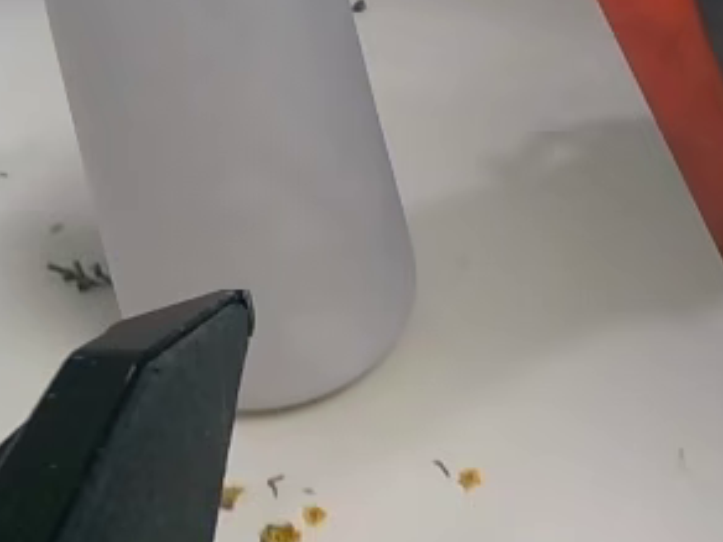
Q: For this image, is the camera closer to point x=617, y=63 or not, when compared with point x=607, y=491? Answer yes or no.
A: no
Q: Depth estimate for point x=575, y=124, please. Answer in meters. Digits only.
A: 0.339
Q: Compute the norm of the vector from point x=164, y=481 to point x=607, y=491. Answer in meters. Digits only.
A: 0.173
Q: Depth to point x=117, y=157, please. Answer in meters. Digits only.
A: 0.217
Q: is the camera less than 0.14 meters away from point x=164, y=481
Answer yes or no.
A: yes
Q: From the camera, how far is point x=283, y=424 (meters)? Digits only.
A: 0.260
